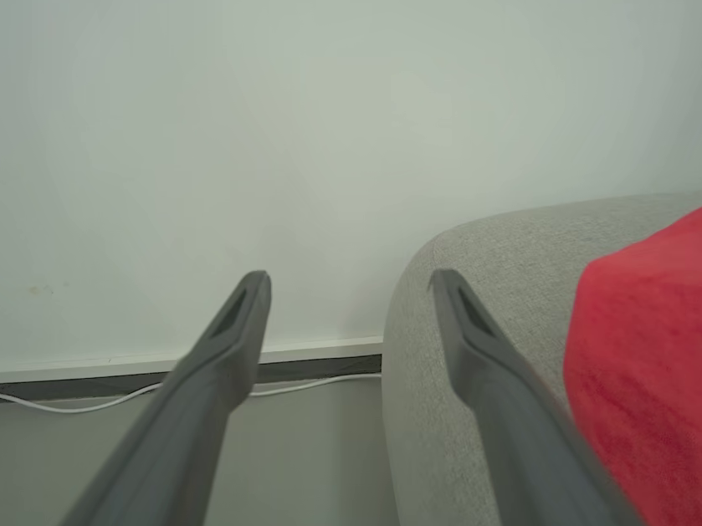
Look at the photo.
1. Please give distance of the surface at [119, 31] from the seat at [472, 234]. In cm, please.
34.4
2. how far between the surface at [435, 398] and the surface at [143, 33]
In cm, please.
37.4
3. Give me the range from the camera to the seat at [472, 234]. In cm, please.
30.6
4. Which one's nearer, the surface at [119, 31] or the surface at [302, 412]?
surface at [119, 31]
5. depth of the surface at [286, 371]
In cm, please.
57.4
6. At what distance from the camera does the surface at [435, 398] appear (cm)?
23.4
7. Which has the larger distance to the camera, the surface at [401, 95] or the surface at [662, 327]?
surface at [401, 95]
